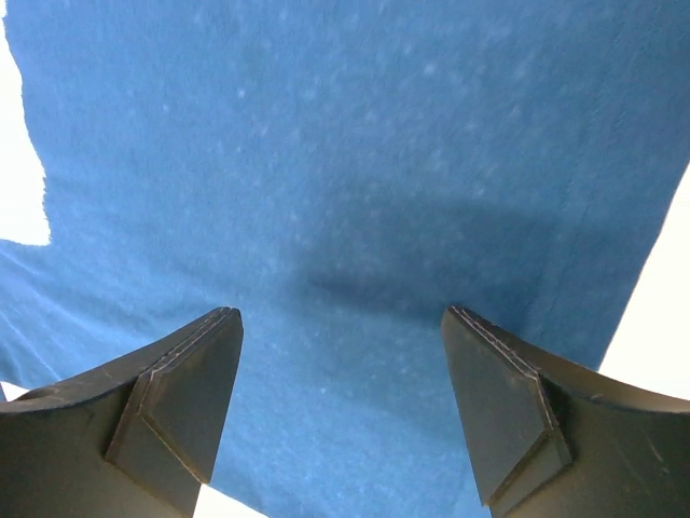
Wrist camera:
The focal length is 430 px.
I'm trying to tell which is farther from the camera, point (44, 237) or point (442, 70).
Point (44, 237).
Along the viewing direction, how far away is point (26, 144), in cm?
21.9 centimeters.
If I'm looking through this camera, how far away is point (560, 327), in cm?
13.7 centimeters.
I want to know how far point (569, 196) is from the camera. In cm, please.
12.3 centimeters.
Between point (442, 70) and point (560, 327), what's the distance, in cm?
8.9 centimeters.
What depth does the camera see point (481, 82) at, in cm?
12.2 centimeters.
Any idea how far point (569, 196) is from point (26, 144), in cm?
25.4 centimeters.
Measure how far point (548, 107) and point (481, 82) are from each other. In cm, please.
2.0 centimeters.
